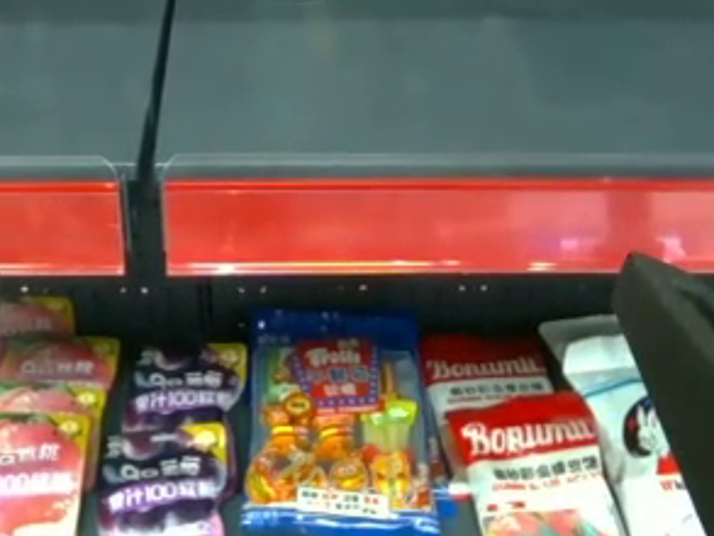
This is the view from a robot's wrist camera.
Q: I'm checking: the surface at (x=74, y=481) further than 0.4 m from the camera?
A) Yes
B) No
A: A
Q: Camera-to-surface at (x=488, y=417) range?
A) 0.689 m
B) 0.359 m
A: A
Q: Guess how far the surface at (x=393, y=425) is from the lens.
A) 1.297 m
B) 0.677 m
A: B
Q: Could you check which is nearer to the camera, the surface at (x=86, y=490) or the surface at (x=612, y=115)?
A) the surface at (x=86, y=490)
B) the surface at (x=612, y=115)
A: B
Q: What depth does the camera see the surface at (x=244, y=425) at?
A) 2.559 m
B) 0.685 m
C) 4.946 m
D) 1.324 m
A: B
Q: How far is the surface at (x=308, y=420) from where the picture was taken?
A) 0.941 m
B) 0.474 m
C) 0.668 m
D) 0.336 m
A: C
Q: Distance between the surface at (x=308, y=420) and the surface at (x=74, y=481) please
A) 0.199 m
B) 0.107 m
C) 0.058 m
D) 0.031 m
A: A
